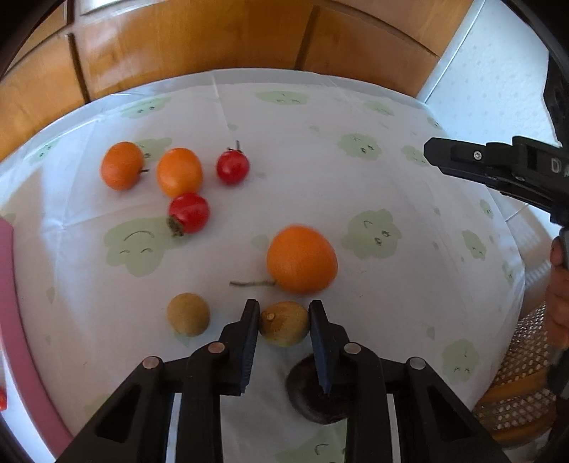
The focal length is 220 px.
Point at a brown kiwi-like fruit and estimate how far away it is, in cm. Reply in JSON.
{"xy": [285, 324], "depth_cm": 10.5}
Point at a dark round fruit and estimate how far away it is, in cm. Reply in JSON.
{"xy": [313, 392], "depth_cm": 9.3}
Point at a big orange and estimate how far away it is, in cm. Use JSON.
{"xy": [302, 258], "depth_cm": 11.3}
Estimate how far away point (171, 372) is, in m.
0.065
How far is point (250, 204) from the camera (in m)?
0.160
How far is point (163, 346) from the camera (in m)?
0.106
